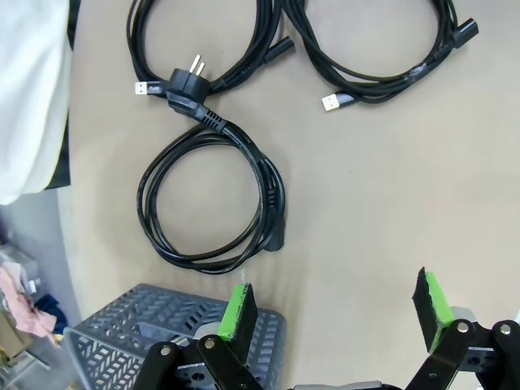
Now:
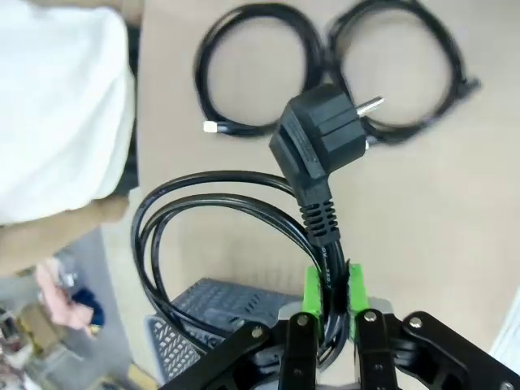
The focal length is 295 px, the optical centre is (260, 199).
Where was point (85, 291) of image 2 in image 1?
[48, 298]
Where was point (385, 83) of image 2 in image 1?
[363, 30]
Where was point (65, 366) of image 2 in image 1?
[34, 375]
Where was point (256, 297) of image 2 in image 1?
[201, 309]
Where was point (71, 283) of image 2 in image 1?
[33, 290]
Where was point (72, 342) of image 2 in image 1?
[37, 350]
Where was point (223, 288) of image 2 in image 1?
[162, 296]
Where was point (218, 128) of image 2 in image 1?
[150, 89]
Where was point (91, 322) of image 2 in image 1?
[54, 331]
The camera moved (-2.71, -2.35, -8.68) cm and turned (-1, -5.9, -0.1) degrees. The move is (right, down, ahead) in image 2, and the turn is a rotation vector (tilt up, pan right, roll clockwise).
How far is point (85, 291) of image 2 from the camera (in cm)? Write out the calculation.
Match in image 1: (48, 298)
Lens distortion: too large to triangulate
Estimated depth ~ 211.1 cm
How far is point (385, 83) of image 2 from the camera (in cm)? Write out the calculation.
Match in image 1: (363, 30)
Lens distortion: too large to triangulate
Estimated depth ~ 29.7 cm
